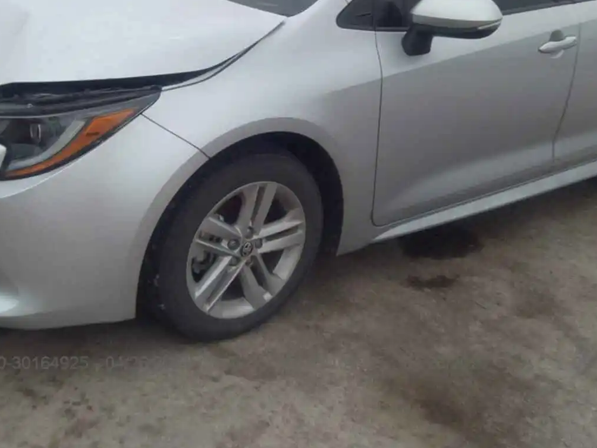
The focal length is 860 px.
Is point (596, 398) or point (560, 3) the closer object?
point (596, 398)

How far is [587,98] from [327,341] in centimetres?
173

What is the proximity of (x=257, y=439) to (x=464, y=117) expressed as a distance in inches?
58.5

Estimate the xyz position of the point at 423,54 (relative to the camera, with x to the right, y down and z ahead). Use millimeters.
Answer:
(454, -610, 3090)

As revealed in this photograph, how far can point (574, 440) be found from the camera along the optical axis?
9.13 ft

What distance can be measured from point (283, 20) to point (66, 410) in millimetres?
1400

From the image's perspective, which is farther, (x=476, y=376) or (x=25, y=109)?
(x=476, y=376)

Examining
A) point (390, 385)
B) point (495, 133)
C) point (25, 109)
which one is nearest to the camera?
point (25, 109)

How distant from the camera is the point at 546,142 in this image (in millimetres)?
3797

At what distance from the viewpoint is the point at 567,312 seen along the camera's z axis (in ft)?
11.5

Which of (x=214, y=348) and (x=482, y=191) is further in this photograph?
(x=482, y=191)

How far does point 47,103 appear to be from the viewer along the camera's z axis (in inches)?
95.6

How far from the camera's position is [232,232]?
9.18 ft

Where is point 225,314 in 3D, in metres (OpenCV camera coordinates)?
(-0.25, 0.30, 2.93)

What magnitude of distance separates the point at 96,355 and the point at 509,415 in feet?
4.41

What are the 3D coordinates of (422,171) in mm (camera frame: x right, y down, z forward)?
(472, -202, 3292)

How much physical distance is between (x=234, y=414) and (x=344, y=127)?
3.30 feet

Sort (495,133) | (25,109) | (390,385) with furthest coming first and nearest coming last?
(495,133) > (390,385) > (25,109)

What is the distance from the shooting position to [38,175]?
2365mm

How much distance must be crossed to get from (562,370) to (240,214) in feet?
4.20

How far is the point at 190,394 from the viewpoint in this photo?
2715 millimetres

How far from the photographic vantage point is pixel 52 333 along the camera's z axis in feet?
9.62

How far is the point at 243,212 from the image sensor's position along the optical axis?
2819 mm
